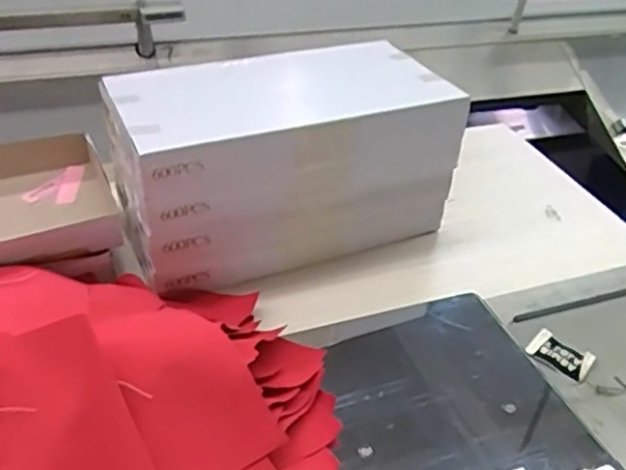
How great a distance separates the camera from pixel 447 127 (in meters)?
0.619

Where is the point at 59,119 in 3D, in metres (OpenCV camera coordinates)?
(-0.402, -0.183, 1.032)

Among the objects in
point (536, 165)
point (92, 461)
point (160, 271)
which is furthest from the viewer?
point (536, 165)

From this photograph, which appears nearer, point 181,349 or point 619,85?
point 181,349

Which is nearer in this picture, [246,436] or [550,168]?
[246,436]

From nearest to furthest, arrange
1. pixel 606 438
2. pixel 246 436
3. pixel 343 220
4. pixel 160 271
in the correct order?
pixel 246 436, pixel 606 438, pixel 160 271, pixel 343 220

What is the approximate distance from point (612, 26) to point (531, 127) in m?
0.900

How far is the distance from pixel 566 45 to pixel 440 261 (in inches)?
35.17

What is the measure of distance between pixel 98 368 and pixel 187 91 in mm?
312

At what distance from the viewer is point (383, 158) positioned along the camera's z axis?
609 mm

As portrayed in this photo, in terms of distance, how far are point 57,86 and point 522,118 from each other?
5.466ft

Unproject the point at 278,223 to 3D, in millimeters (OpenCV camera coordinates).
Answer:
(-32, -10, 599)

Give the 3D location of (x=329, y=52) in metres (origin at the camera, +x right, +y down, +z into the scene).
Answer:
(0.017, -0.186, 0.667)

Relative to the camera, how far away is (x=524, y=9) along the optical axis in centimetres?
131.6

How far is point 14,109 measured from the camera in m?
1.014

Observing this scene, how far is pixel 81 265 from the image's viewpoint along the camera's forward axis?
1.920 feet

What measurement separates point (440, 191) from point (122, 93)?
0.326 m

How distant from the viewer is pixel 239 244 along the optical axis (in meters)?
0.593

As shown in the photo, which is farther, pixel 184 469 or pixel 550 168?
pixel 550 168

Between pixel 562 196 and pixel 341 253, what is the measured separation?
0.964 ft

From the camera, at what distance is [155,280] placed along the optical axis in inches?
22.77

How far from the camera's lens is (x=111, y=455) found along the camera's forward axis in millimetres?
389

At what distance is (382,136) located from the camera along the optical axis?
1.935 ft
